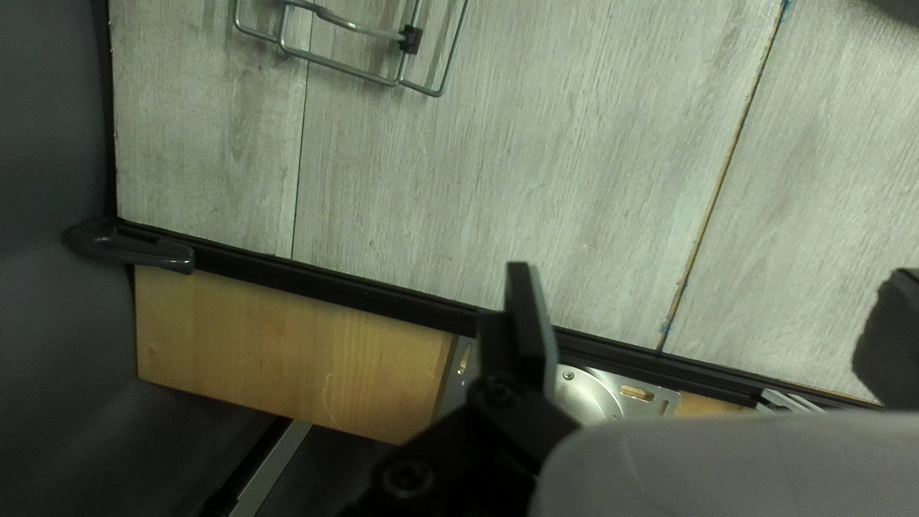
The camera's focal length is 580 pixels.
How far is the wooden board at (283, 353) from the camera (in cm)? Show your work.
Actual span ≈ 28.3 cm
Edges: (137, 316), (437, 392)
Span in the image = √((437 − 137)² + (392 − 316)²) = 309 px
Depth = focal length × actual span ÷ span in the image = 580 × 28.3 ÷ 309 = 53.1 cm
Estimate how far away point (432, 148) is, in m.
0.432
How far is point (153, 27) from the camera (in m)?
0.432
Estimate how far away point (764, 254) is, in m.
0.421
